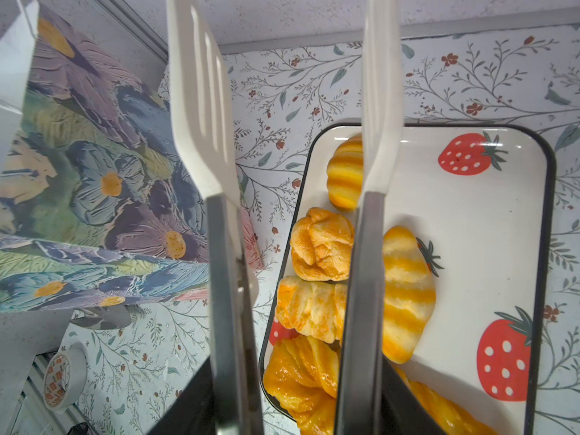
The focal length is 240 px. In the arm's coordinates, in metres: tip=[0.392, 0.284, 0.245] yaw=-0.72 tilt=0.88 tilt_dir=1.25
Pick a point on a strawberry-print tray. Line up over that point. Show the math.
Strawberry-print tray: pixel (469, 195)
Spot straight below the gripper: (294, 350)
Error right in the image: about 0.115 m
Error up in the image: about 0.119 m
Image right, in the arm's axes = (cos(yaw), sin(yaw)) = (cos(-0.72), sin(-0.72)) = (0.752, -0.659)
Image up, in the arm's axes = (-sin(yaw), cos(yaw)) = (0.659, 0.752)
Move = error right * image right + error up * image up = 0.115 * (0.752, -0.659) + 0.119 * (0.659, 0.752) = (0.165, 0.014) m
New position = tip + move = (0.392, 0.284) + (0.165, 0.014) = (0.557, 0.298) m
Distance to move = sqrt(0.165^2 + 0.014^2) = 0.166 m
Already lined up (within 0.02 m)? 0.166 >= 0.02, so no
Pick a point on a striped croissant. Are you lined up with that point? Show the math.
Striped croissant: pixel (310, 309)
Spot straight below the gripper: (294, 350)
Error right in the image: about -0.065 m, ignoring height (the point only appears right of the landing spot because of the viewpoint)
Error up in the image: about 0.008 m
Image right, in the arm's axes = (cos(yaw), sin(yaw)) = (cos(-0.72), sin(-0.72)) = (0.752, -0.659)
Image up, in the arm's axes = (-sin(yaw), cos(yaw)) = (0.659, 0.752)
Move = error right * image right + error up * image up = -0.065 * (0.752, -0.659) + 0.008 * (0.659, 0.752) = (-0.044, 0.049) m
New position = tip + move = (0.392, 0.284) + (-0.044, 0.049) = (0.348, 0.333) m
Distance to move = sqrt((-0.044)^2 + 0.049^2) = 0.066 m
Lined up (within 0.02 m)? 0.066 >= 0.02, so no
